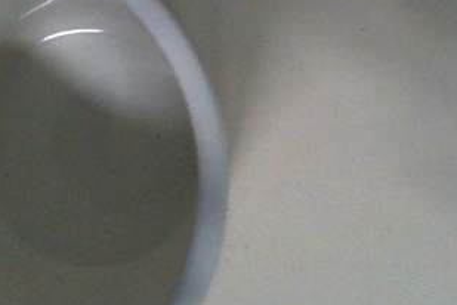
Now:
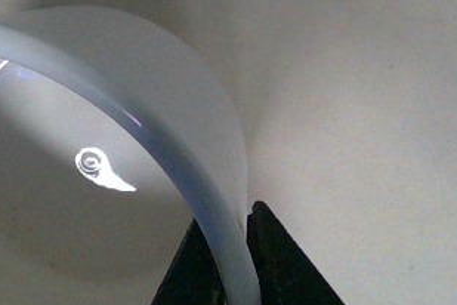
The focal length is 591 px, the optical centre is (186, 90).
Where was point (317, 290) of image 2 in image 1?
on the gripper
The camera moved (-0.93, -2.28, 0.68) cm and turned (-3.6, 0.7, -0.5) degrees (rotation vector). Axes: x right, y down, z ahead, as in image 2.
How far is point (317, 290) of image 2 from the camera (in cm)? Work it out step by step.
Match in image 1: it moves with the camera, so can't triangulate
Depth by eye ≈ 7.6 cm
